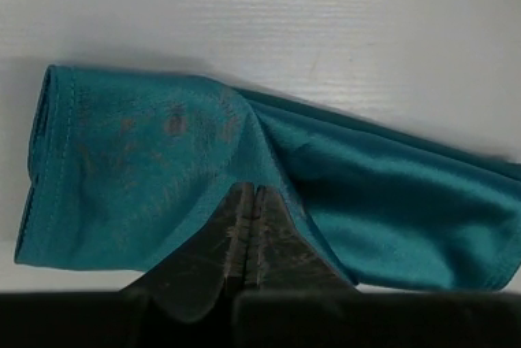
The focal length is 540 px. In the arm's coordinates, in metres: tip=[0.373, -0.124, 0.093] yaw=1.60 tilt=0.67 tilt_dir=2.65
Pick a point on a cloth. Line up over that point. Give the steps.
Cloth: at (138, 154)
Going straight down, the gripper lands at: (206, 133)
Error right in the picture ≈ -0.025 m
Error up in the picture ≈ -0.005 m
Picture right, in the arm's axes = (cos(yaw), sin(yaw)) = (cos(1.60), sin(1.60)) = (-0.029, 1.000)
Picture up, in the arm's axes = (-sin(yaw), cos(yaw)) = (-1.000, -0.029)
Move = error right × picture right + error up × picture up = -0.025 × (-0.029, 1.000) + (-0.005) × (-1.000, -0.029) = (0.006, -0.025) m
Target = tip + move = (0.373, -0.124) + (0.006, -0.025) = (0.379, -0.149) m
Length of the move = √(0.006² + (-0.025)²) = 0.026 m
Lined up already (within 0.02 m)? 0.026 ≥ 0.02, so no
